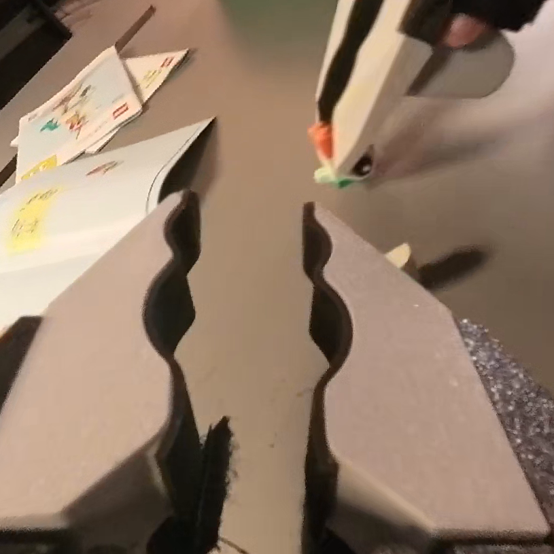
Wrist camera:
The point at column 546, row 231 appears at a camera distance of 19.7 cm.
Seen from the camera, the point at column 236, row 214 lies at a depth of 28.6 cm.
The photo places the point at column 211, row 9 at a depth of 52.3 cm.
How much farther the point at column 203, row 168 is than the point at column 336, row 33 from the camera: 9.3 cm.
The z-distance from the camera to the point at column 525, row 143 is 22.9 cm.
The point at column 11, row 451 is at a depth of 7.0 cm.
